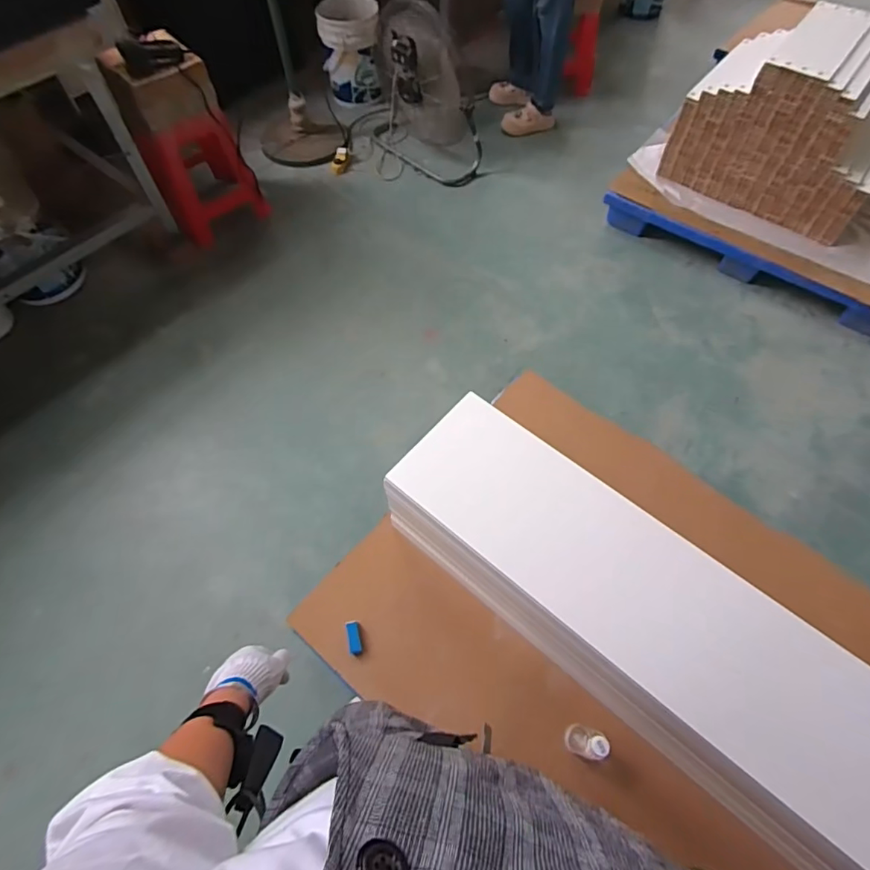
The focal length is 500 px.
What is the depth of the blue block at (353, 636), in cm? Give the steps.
Opposite edges: (352, 621), (357, 656)
Actual size ≈ 8.6 cm
Apparent size = √((357 - 352)² + (656 - 621)²) = 35 px
Depth = focal length × actual size / apparent size = 500 × 8.6 / 35 = 122.9 cm
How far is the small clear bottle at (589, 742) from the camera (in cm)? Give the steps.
Opposite edges: (563, 735), (610, 752)
Actual size ≈ 10.2 cm
Apparent size = √((610 - 563)² + (752 - 735)²) = 50 px
Depth = focal length × actual size / apparent size = 500 × 10.2 / 50 = 102.0 cm
